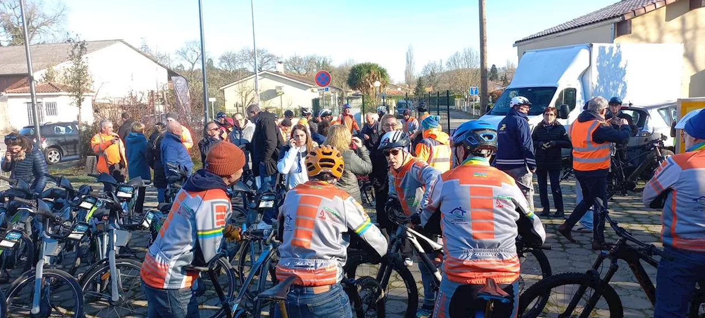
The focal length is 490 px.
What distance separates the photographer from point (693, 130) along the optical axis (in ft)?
10.3

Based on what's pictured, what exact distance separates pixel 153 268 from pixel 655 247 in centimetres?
335

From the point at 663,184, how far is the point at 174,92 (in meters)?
17.5

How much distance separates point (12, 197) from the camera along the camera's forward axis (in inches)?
234

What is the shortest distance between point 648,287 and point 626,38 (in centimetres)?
1613

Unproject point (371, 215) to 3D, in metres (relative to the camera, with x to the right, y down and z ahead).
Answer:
(0.34, 0.97, 8.54)

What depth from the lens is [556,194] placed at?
7.87 metres

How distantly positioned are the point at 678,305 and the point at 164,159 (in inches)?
253

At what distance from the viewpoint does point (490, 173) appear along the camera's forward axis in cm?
267

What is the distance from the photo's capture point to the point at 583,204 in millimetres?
6303

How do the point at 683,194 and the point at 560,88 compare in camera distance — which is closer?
the point at 683,194

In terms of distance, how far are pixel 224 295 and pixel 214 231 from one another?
136cm

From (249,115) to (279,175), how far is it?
254 cm

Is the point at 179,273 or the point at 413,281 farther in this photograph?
the point at 413,281

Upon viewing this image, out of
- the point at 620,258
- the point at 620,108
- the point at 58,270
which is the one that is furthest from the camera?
the point at 620,108

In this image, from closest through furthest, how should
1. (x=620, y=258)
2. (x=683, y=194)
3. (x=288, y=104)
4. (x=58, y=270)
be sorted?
1. (x=683, y=194)
2. (x=620, y=258)
3. (x=58, y=270)
4. (x=288, y=104)

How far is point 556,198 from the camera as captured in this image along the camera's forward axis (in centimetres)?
791

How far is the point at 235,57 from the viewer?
167 feet

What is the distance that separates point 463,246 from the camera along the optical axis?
8.69 feet

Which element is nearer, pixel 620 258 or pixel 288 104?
pixel 620 258

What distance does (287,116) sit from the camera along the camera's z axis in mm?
10976

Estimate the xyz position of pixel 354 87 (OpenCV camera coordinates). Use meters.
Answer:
(0.16, -5.68, 39.34)

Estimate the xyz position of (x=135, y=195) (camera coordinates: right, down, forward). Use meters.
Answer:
(-3.02, 0.51, 6.88)
